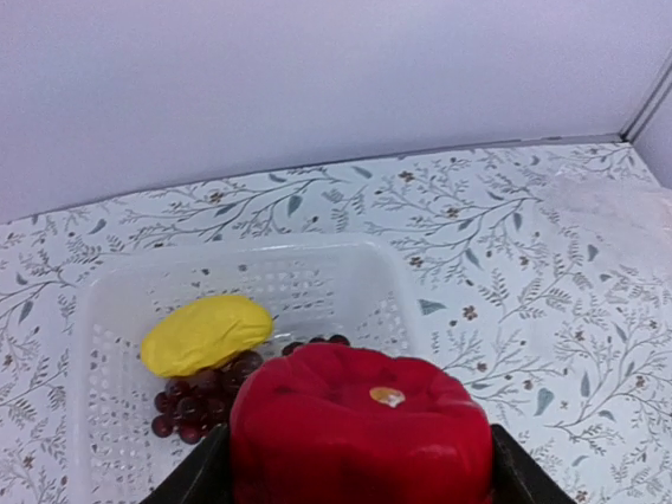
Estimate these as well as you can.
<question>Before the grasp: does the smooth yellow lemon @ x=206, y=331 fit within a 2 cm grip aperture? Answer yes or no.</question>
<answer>No</answer>
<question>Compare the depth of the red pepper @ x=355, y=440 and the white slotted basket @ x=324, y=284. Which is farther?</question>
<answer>The white slotted basket</answer>
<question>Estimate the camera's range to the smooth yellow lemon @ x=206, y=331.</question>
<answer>29.5 cm</answer>
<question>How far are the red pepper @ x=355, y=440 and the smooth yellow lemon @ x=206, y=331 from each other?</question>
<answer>25.3 cm</answer>
